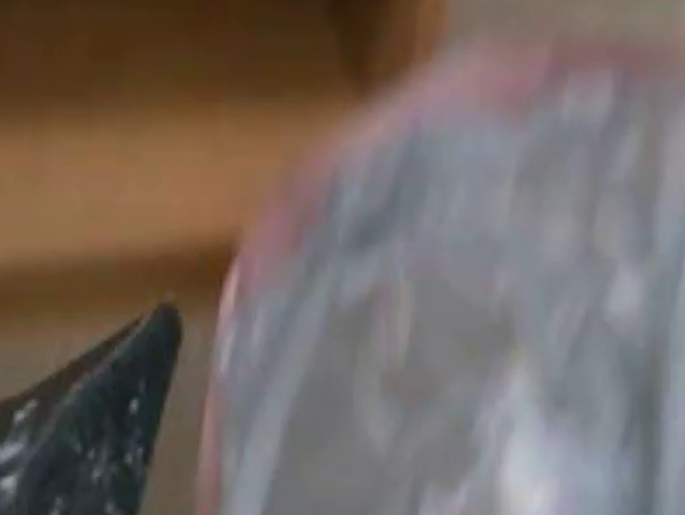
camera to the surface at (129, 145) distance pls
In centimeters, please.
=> Maybe 53 centimeters.
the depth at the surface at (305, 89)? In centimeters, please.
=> Roughly 57 centimeters.
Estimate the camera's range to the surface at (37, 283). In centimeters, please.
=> 50 centimeters.
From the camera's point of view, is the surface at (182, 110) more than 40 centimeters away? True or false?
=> True
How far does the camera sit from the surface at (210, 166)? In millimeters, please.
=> Close to 533 millimeters.
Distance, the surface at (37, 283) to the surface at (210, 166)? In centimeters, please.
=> 11 centimeters or so.
